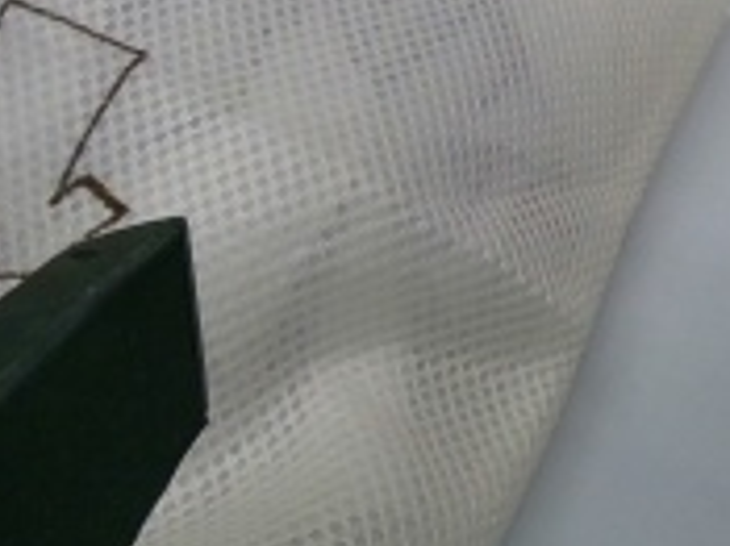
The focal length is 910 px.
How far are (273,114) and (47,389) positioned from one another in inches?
5.72

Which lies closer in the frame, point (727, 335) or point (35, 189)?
point (35, 189)

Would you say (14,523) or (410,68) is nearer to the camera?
(14,523)

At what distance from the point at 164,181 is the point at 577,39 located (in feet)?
0.399

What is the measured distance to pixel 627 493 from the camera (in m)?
0.216

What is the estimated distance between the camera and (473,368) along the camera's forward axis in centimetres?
22.1

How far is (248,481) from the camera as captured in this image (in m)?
0.199

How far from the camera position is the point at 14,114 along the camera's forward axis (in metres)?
0.210

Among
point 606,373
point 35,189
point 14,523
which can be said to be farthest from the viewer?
point 606,373

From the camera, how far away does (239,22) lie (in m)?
0.221

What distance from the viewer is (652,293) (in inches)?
9.88

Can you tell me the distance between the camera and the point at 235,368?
0.663 ft

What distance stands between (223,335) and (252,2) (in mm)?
82

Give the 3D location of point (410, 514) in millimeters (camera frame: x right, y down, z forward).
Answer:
(11, 51, 199)

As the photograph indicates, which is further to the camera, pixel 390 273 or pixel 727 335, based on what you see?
pixel 727 335

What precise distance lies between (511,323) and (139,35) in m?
0.110

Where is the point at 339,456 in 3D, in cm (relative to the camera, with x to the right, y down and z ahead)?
(-0.4, 3.9, 20.1)

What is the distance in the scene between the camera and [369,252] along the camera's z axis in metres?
0.209

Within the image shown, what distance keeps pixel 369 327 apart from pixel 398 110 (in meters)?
0.053

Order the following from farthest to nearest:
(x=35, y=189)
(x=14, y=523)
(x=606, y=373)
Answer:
1. (x=606, y=373)
2. (x=35, y=189)
3. (x=14, y=523)

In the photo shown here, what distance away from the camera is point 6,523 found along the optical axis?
0.069 metres

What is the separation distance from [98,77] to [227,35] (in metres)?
0.030

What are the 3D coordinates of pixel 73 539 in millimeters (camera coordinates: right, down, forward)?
(-22, 20, 77)
